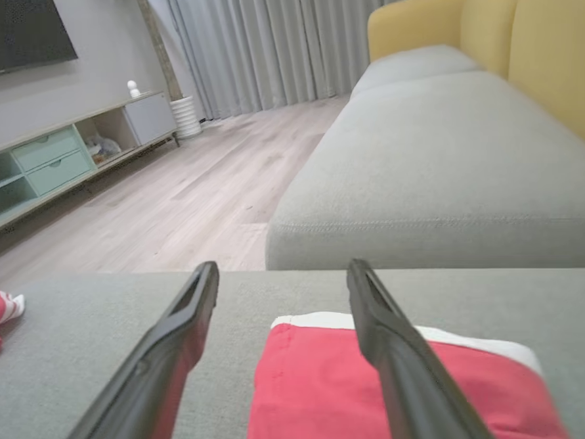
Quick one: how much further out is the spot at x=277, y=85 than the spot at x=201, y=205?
1.96 m
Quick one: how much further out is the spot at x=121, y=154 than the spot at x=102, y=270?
1.22 m
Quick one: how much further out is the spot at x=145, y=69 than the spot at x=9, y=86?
1.11 m
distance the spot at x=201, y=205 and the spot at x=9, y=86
1.56 m
